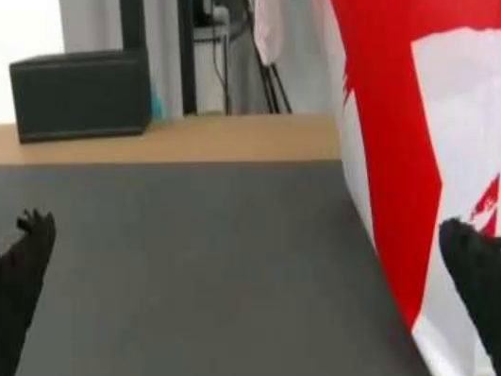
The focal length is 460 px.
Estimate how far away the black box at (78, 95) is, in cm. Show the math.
Real size ≈ 21.3 cm
Edges: (14, 100), (149, 90)
Size in pixels = sqrt((149 - 14)^2 + (100 - 90)^2) = 135 px
Depth = focal length * real size / size in pixels = 460 * 21.3 / 135 = 72.6 cm
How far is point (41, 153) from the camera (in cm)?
68.5
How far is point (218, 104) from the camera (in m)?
1.984
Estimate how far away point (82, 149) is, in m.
0.689
